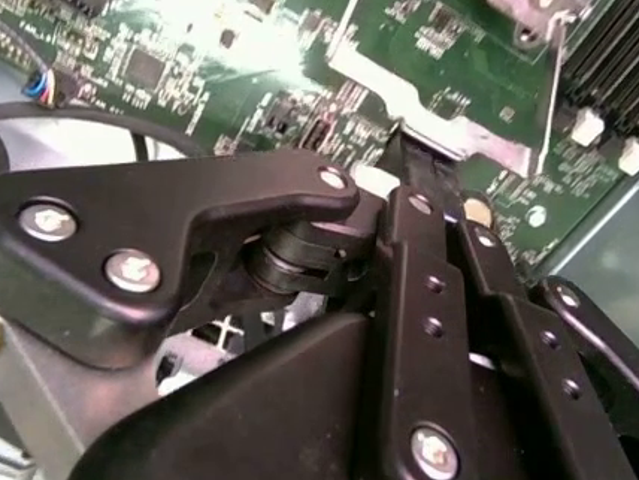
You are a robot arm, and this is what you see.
Which would the camera see as farther away: the thin silvery metal cpu cover seen at (409, 103) or the point at (441, 74)?

point at (441, 74)

From the point at (441, 74), how far is the thin silvery metal cpu cover seen at (409, 103)? In mm, please. Digits only.

34

Distance of the point at (38, 27) from the lens? In mm, please. Digits only.

191

At what distance from the camera does the point at (359, 353) appear? In mm, please. Digits only.

83

Check whether the distance from the camera to the point at (126, 189) is below 150 millimeters.

yes

From the viewpoint of this shot, is the point at (293, 250) under 80 millimeters away?

no

Which is the far one, the point at (272, 391) or the point at (200, 17)?

point at (200, 17)

how far between the point at (293, 250) and the point at (38, 27)
In mm, please. Digits only.

135

